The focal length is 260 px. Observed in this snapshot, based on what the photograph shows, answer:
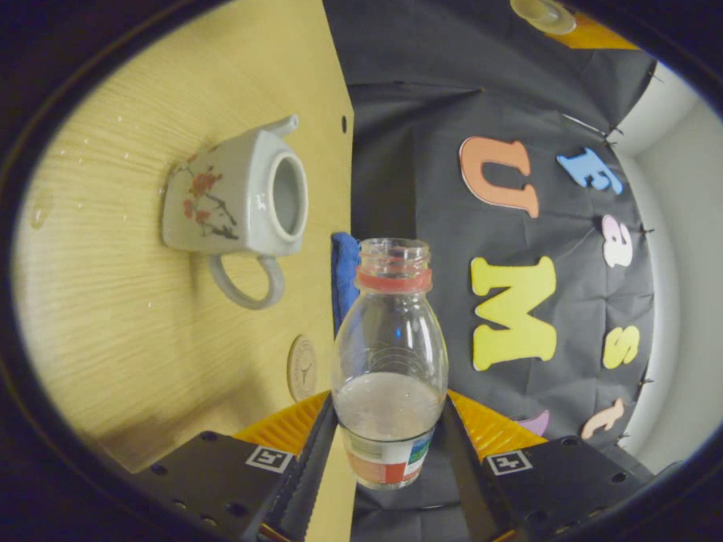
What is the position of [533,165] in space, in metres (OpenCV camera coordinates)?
(0.651, -0.486, 0.747)

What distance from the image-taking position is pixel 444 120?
2.442 feet

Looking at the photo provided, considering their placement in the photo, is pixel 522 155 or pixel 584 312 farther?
pixel 522 155

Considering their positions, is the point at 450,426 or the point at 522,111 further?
the point at 522,111

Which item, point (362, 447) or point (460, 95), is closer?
point (362, 447)

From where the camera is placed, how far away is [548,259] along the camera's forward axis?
0.67 m

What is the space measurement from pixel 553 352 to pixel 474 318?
13.33 inches

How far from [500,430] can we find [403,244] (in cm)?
10.5

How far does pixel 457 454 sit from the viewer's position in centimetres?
7.7

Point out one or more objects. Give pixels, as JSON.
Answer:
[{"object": "red neck ring", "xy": [394, 282]}, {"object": "blue folded cloth", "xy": [343, 267]}, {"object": "light wooden table", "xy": [120, 323]}, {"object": "round brown coaster", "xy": [302, 368]}]

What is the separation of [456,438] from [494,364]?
2.200 ft

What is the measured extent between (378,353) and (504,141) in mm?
1028

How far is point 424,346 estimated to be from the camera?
100 millimetres

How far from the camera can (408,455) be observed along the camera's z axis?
9.9 cm

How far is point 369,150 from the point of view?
2.448 feet

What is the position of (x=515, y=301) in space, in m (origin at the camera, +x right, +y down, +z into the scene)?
(0.451, 0.099, 0.649)

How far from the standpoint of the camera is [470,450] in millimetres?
69

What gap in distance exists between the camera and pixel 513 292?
65.4cm
